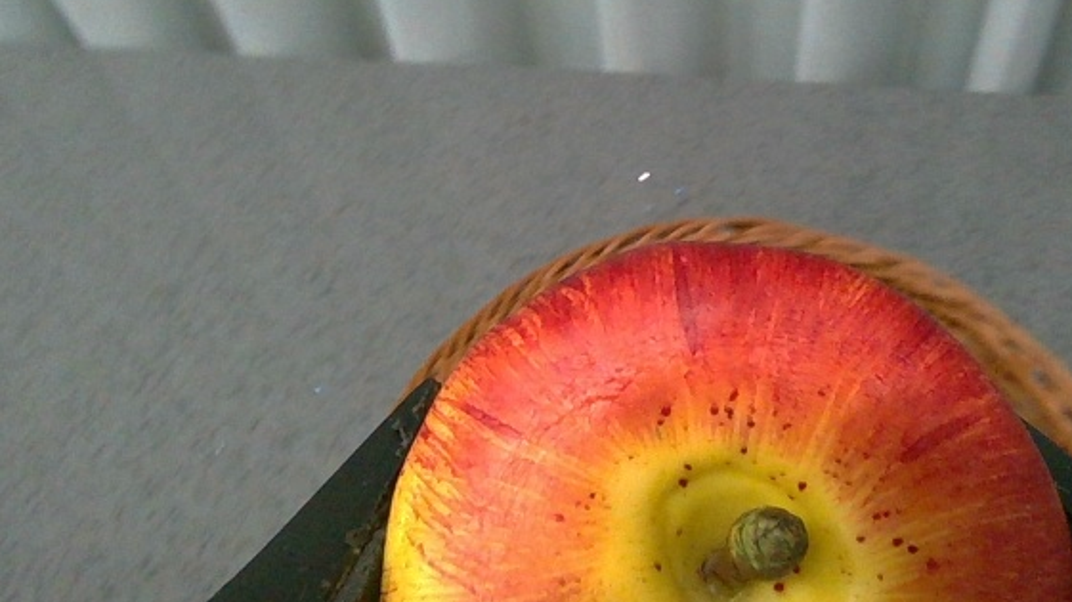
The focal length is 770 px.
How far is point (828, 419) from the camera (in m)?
0.07
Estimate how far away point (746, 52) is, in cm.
54.5
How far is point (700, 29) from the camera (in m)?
0.53
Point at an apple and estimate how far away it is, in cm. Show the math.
Position in the image: (719, 457)
Edge pixels: (407, 459), (1040, 459)
Apparent size = 1040 - 407 = 633 px
Actual size: about 5.8 cm
Depth = focal length * actual size / apparent size = 770 * 5.8 / 633 = 7.1 cm
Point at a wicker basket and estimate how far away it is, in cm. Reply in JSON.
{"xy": [1042, 388], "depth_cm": 24.7}
